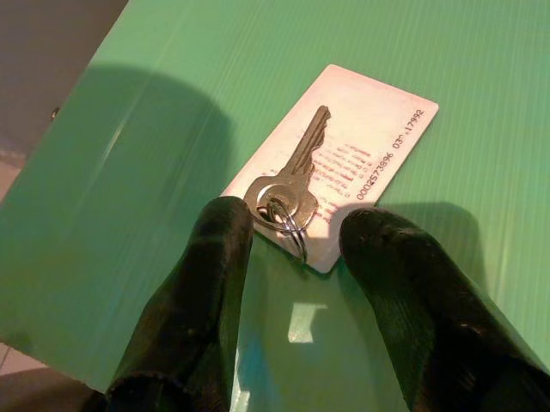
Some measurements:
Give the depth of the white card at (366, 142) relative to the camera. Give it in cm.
About 13 centimeters
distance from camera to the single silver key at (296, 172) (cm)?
About 12 centimeters
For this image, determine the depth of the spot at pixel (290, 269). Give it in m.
About 0.11 meters
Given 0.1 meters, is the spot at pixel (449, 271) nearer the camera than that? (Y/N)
Y
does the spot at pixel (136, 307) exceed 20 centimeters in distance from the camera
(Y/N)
N
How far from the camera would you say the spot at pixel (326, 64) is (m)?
About 0.15 meters
